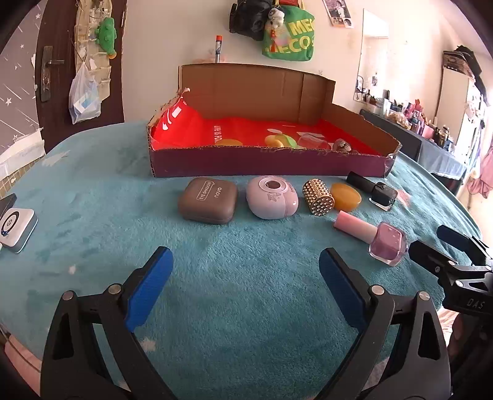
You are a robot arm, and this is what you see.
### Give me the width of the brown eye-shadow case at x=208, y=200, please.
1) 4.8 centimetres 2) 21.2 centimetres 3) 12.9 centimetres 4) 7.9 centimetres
1

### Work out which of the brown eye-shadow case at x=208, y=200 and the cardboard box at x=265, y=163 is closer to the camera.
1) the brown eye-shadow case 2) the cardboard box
1

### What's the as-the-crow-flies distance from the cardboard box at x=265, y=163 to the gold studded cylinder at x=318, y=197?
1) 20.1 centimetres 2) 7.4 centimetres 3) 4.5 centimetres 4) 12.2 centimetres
2

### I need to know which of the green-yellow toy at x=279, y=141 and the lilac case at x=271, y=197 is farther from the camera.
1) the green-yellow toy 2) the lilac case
1

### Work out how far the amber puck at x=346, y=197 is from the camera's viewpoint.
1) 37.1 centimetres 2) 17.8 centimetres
2

